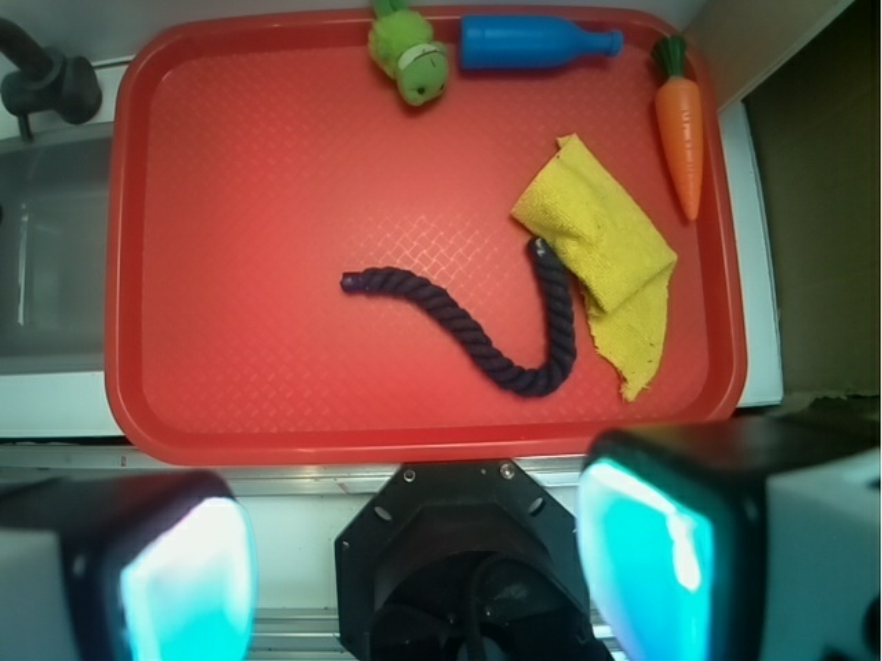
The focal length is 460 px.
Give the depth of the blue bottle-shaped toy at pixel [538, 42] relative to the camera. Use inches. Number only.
11
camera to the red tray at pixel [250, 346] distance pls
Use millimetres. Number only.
289
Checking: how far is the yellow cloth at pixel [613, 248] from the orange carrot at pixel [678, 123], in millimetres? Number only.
102
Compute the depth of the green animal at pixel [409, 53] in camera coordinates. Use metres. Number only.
0.28
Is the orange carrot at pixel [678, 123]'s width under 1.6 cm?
no
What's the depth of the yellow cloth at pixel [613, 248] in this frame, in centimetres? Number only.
26
